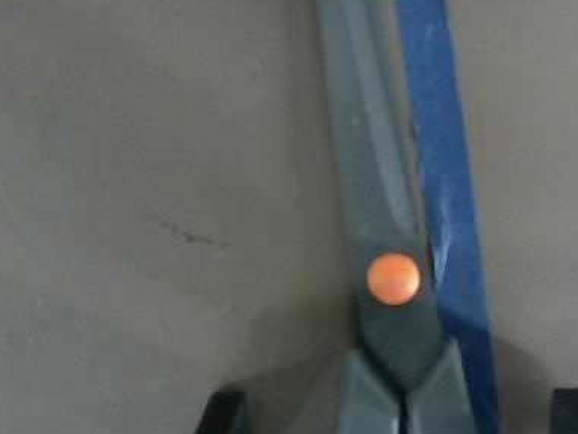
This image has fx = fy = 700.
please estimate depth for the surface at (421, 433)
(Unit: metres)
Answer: It's about 0.139 m away.
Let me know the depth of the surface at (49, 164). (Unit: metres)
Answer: That's 0.144 m.
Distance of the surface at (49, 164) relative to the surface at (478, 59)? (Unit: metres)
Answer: They're about 0.088 m apart.
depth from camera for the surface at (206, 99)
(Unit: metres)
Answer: Maybe 0.140 m.
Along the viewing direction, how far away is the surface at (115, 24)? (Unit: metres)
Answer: Somewhere near 0.139 m.
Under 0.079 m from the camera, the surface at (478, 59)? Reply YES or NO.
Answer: NO.
